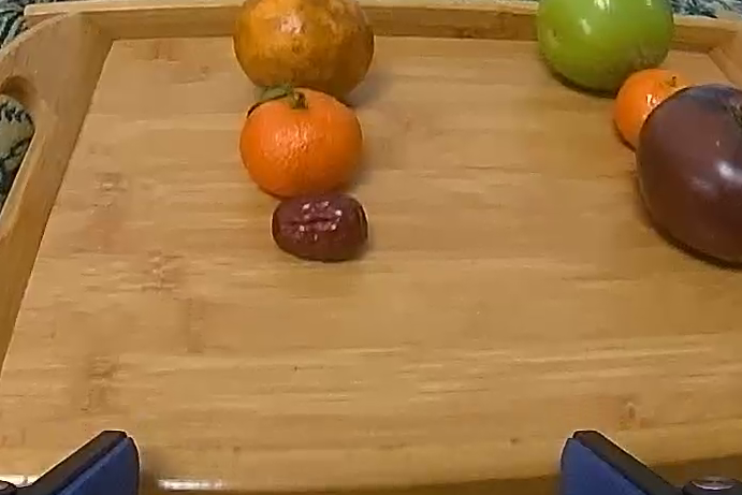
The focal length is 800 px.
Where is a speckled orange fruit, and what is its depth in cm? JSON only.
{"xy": [302, 33], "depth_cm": 28.2}
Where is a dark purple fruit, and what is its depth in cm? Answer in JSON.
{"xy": [725, 173], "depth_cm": 23.2}
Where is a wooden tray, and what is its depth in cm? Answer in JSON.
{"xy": [517, 304], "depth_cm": 23.7}
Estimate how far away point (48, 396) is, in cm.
20.1
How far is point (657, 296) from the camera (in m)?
0.241
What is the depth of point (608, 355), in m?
0.223
